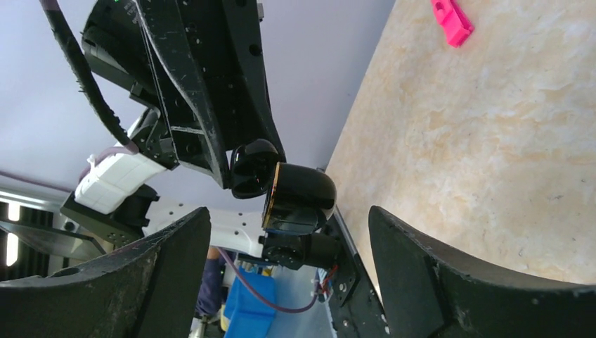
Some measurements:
greater camera distance (pixel (74, 179), pixel (289, 168)) - pixel (74, 179)
viewer distance to pixel (171, 291) - 9.8 centimeters
more distant of pixel (538, 46) / pixel (93, 213) - pixel (93, 213)
straight-line distance pixel (284, 181) to pixel (289, 168) - 0.6 centimeters
greater camera distance (pixel (500, 211), pixel (284, 181)) - pixel (500, 211)
distance from pixel (500, 211) to pixel (171, 291) - 29.1 centimeters
